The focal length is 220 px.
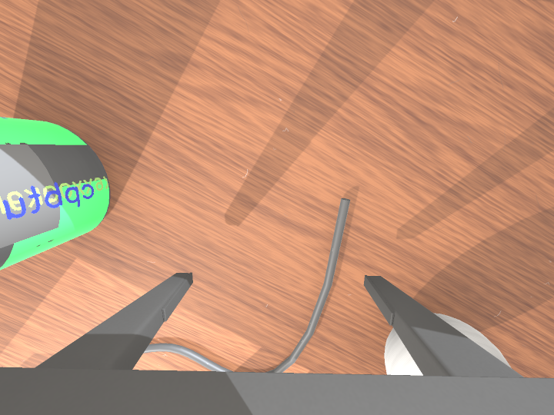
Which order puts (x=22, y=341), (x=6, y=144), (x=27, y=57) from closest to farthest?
(x=6, y=144) < (x=27, y=57) < (x=22, y=341)

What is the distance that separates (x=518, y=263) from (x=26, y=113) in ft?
0.95

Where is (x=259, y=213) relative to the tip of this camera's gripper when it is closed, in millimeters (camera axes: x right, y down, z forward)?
(-11, -36, 8)

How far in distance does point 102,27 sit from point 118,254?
0.408ft

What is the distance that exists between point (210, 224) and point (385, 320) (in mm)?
129

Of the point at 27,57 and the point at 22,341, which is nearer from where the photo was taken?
the point at 27,57

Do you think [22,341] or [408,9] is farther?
[22,341]

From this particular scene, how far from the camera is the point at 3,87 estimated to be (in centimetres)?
11.7

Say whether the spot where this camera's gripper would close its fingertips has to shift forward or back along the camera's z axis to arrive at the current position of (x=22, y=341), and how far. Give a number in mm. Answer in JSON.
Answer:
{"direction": "forward", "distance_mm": 45}

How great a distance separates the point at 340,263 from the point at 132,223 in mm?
130

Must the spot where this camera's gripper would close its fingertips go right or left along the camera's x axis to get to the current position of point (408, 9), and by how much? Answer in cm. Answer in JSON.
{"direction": "right", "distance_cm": 5.9}

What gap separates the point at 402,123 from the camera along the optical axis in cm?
11.2

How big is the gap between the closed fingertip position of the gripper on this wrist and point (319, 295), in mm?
36

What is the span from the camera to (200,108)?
0.377 ft

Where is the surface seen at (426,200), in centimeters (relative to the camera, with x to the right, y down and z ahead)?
(8.3, -0.4, 12.2)

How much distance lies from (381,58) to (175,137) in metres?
0.11

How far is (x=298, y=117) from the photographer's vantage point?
0.11 m

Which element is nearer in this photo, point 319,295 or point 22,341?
point 319,295

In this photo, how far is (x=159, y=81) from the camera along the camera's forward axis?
11.2 centimetres

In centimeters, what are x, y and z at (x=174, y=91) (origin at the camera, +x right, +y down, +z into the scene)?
(-5.3, -6.0, 11.3)

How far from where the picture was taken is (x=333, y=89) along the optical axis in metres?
0.11

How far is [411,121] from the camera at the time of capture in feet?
0.36

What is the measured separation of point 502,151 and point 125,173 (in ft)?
0.67

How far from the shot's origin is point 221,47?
10.7cm

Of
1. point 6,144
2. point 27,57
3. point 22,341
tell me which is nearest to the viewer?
point 6,144

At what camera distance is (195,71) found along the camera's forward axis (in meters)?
0.11

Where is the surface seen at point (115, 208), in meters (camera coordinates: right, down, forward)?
(-0.097, 0.001, 0.133)
